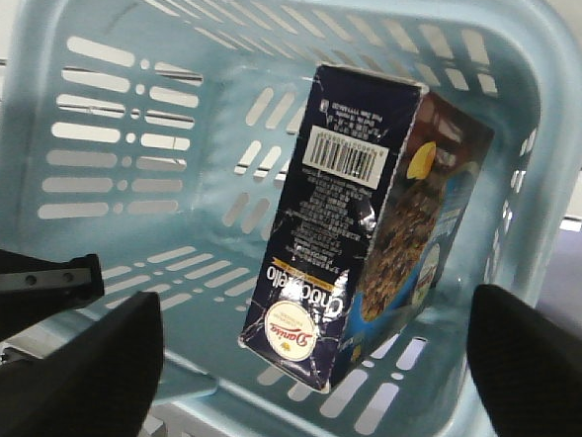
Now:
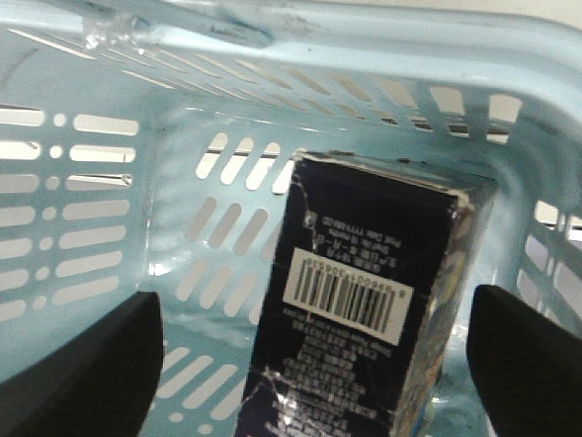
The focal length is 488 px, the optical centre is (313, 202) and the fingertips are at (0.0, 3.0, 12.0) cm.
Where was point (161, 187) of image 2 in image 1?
[217, 132]
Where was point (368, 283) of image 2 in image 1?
[359, 147]
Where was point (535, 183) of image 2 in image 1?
[520, 129]
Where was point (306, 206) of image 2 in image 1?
[322, 96]
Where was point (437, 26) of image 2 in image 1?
out of view
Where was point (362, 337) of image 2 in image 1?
[353, 185]
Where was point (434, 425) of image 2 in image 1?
[426, 330]
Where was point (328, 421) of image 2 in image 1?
[327, 242]
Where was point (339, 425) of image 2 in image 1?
[334, 244]
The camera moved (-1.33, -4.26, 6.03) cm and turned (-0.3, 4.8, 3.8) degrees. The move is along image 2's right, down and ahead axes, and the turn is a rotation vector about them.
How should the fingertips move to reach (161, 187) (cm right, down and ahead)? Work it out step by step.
Same point in image 1: (217, 132)
Lens distortion: small
Corrected for the turn = (217, 132) rotated by (0.3, -4.8, -3.8) degrees = (169, 136)
Parallax in y = 136 − 187 = -51 px
Pixels from centre = 136 − 202 = -66 px
Depth = (focal length × move down − pixels from centre × move ahead) / parallax = (488 × (-4.26) − (-66) × 6.03) / (-51) = (-2078.88 − (-397.98)) / (-51) = -1680.9 / (-51) = 33.0 cm
Right of the camera = (x − centre x) × depth / focal length = (161 − 313) × 33.0 / 488 = -10.3 cm
Down from the camera = (y − centre y) × depth / focal length = (187 − 202) × 33.0 / 488 = -1.0 cm
Offset = (right, down, depth) − fingertips = (-10.3, -1.0, 33.0) − (0.0, 3.0, 12.0) = (-10.3, -4.0, 21.0) cm
Between the fingers? no
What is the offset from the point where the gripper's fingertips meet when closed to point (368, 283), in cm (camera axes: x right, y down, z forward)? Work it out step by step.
Same point in image 1: (359, 147)
Lens distortion: small
Corrected for the turn = (359, 147) rotated by (0.3, -4.8, -3.8) degrees = (314, 143)
Parallax in y = 143 − 283 = -140 px
Pixels from centre = 143 − 202 = -59 px
Depth = (focal length × move down − pixels from centre × move ahead) / parallax = (488 × (-4.26) − (-59) × 6.03) / (-140) = (-2078.88 − (-355.77)) / (-140) = -1723.11 / (-140) = 12.3 cm
Right of the camera = (x − centre x) × depth / focal length = (368 − 313) × 12.3 / 488 = 1.4 cm
Down from the camera = (y − centre y) × depth / focal length = (283 − 202) × 12.3 / 488 = 2.0 cm
Offset = (right, down, depth) − fingertips = (1.4, 2.0, 12.3) − (0.0, 3.0, 12.0) = (1.4, -1.0, 0.3) cm
Between the fingers? maybe
